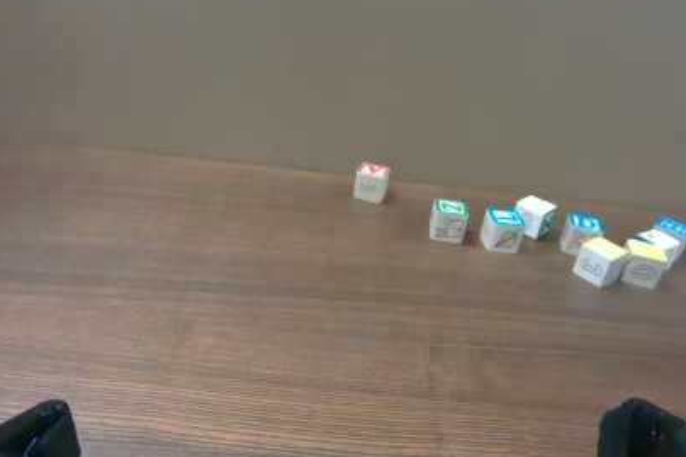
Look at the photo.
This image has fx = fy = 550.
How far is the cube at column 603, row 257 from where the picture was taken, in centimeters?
~47.3 cm
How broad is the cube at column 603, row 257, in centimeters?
~3.9 cm
